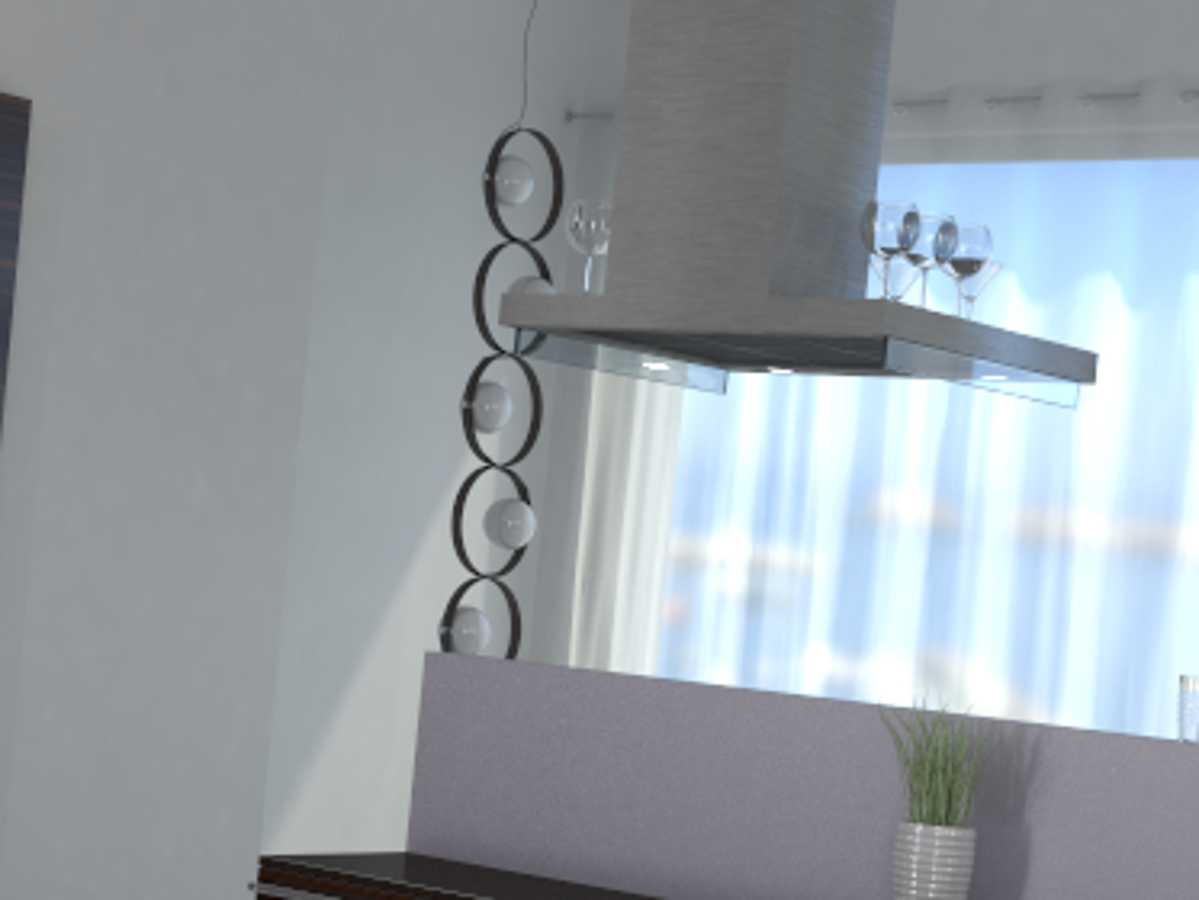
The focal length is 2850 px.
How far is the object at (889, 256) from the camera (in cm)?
588.0
